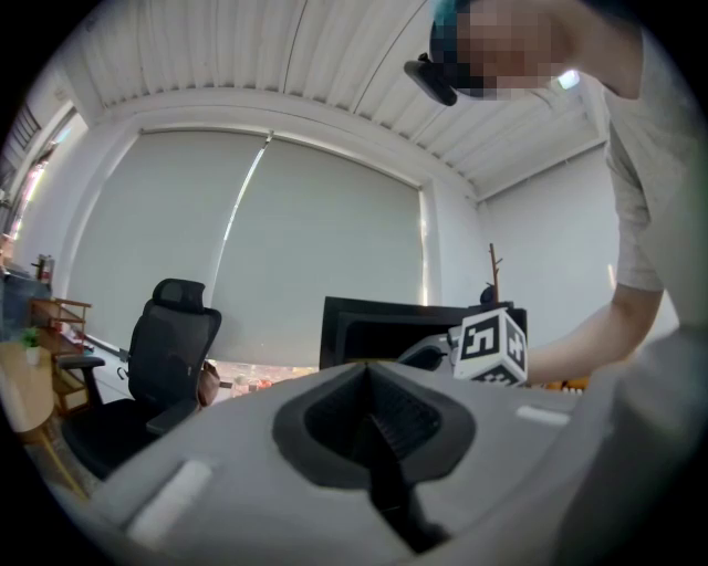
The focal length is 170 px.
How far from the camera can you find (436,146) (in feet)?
4.615

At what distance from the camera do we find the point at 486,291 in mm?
1200

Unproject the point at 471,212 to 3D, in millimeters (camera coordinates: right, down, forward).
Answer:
(1460, -897, 1819)

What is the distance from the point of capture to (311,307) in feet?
3.590

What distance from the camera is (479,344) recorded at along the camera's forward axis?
0.161 m

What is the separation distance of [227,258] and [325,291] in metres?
0.703

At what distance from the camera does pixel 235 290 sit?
91.4cm

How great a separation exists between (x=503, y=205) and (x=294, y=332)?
8.898 feet

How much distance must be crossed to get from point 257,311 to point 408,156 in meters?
1.931

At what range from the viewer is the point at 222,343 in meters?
0.834

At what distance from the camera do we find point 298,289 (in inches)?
42.40

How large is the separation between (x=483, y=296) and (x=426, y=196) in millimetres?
1197

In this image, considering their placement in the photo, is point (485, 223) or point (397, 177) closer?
point (397, 177)

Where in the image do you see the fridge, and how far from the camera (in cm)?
[376,326], 24.3 cm

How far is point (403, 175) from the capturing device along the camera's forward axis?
158.3cm

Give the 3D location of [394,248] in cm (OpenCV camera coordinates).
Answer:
(31.8, -30.2, 144.1)

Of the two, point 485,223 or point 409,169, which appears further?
point 485,223

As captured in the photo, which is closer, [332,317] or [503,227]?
[332,317]
